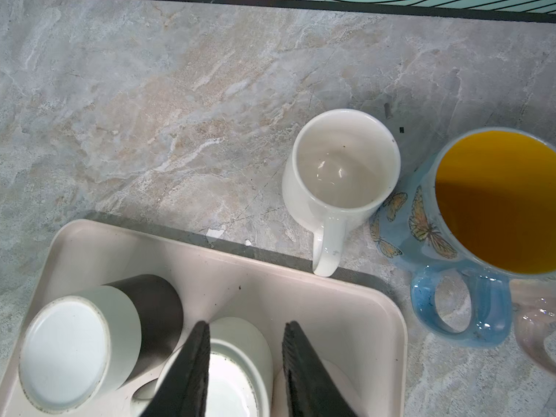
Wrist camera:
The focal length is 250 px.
(1) Pulling the blue butterfly mug at column 507, row 201 toward the side edge of the photo it's closest to: right or left?
Solution: Right.
(2) Making a two-panel strip of the blue butterfly mug at column 507, row 201 and the white mug at column 340, row 168 arranged as they are in the photo, which panel goes on the left, the white mug at column 340, row 168 or the blue butterfly mug at column 507, row 201?
Solution: The white mug.
(3) Sorting objects by depth in ascending order, with depth measured from the camera, which comes last, the blue butterfly mug at column 507, row 201 or the white mug at column 340, row 168?
Solution: The white mug.
